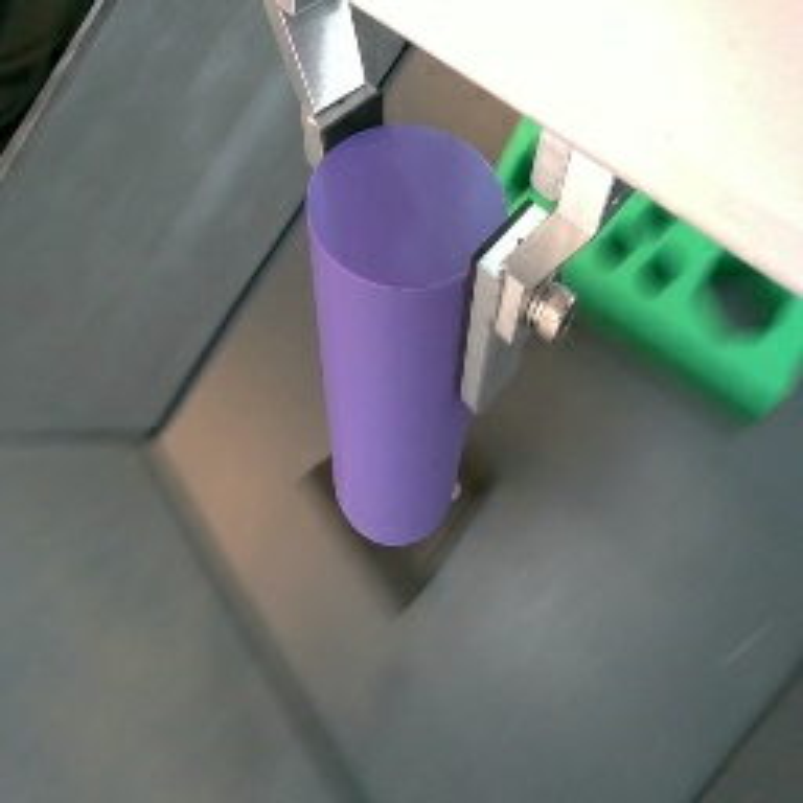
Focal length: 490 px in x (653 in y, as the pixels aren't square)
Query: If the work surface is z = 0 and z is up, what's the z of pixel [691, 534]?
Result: 0 mm.
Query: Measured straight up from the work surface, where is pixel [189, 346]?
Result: 16 mm.
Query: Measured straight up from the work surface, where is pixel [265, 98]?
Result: 57 mm.
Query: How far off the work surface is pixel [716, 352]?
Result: 49 mm.
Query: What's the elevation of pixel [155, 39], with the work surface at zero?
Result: 120 mm.
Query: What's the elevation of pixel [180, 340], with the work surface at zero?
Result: 23 mm.
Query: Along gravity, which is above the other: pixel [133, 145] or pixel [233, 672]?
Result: Pixel [133, 145].
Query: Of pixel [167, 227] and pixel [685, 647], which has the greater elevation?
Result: Pixel [167, 227].
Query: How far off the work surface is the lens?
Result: 412 mm.
